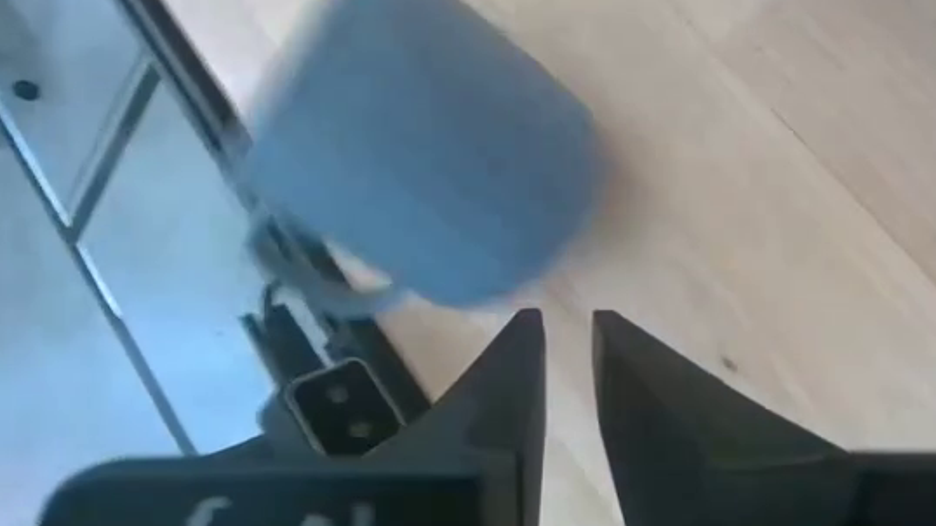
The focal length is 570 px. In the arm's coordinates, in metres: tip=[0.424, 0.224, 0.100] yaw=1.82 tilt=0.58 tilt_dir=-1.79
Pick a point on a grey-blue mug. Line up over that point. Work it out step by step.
Grey-blue mug: at (421, 143)
Going straight down, the gripper lands at: (698, 275)
Gap right in the picture ≈ -0.049 m
Gap up in the picture ≈ 0.041 m
Picture right, in the arm's axes = (cos(yaw), sin(yaw)) = (cos(1.82), sin(1.82)) = (-0.247, 0.969)
Picture up, in the arm's axes = (-sin(yaw), cos(yaw)) = (-0.969, -0.247)
Move = gap right · picture right + gap up · picture up = -0.049 · (-0.247, 0.969) + 0.041 · (-0.969, -0.247) = (-0.028, -0.058) m
Target = tip + move = (0.424, 0.224) + (-0.028, -0.058) = (0.396, 0.166) m
Length of the move = √((-0.028)² + (-0.058)²) = 0.064 m
Lined up before moving (within 0.02 m)? 0.064 ≥ 0.02, so no
